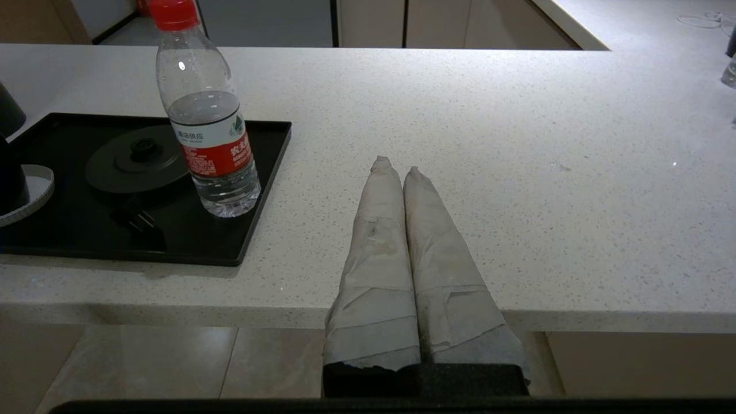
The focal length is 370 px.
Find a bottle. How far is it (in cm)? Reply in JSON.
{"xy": [200, 101], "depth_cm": 31.7}
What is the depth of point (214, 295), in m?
0.338
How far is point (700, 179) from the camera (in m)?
0.461
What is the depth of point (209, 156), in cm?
34.6
